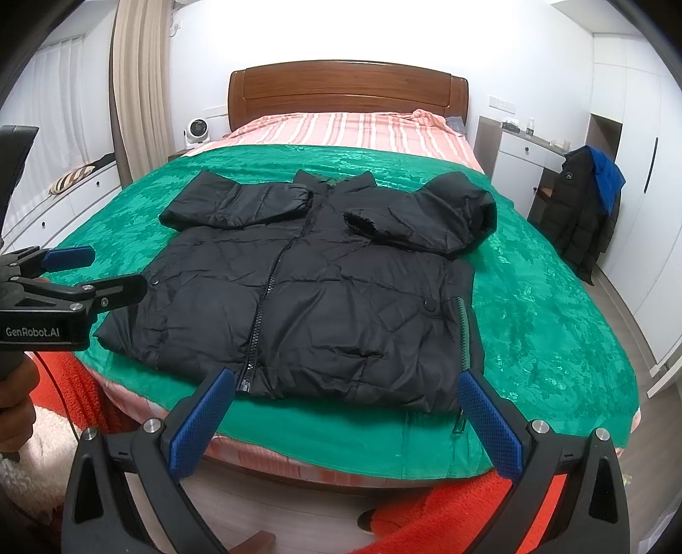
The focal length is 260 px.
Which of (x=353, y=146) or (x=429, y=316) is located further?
(x=353, y=146)

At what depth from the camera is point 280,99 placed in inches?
55.89

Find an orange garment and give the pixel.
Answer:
(460, 511)

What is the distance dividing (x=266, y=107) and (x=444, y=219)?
174.8 cm

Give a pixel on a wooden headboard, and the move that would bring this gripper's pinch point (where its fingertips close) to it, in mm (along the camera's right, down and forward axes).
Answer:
(345,85), offset (6, -1395, 1211)

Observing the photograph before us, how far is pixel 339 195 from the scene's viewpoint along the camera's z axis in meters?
0.511

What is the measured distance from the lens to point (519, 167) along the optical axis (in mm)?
1265

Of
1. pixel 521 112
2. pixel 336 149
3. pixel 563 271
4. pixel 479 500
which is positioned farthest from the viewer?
pixel 521 112

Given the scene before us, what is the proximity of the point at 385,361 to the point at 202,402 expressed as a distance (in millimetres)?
170

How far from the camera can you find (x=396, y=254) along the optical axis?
1.144 ft

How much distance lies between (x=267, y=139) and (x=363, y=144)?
20.00 inches

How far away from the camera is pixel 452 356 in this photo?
0.234m

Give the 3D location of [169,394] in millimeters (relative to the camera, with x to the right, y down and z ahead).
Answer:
(-192, 111, 227)

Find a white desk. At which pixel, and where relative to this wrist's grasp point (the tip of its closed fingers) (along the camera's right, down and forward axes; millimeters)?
(519, 149), offset (1079, -919, 1057)

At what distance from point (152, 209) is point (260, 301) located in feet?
1.842

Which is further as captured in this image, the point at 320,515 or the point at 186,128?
the point at 186,128

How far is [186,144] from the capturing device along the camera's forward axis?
5.089ft

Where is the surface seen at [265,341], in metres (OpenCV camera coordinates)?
(-0.074, 0.046, 0.239)

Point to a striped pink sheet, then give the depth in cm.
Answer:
[348, 127], 129.4 cm

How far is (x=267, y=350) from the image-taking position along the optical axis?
0.236 metres

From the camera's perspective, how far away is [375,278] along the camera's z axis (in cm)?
30.7
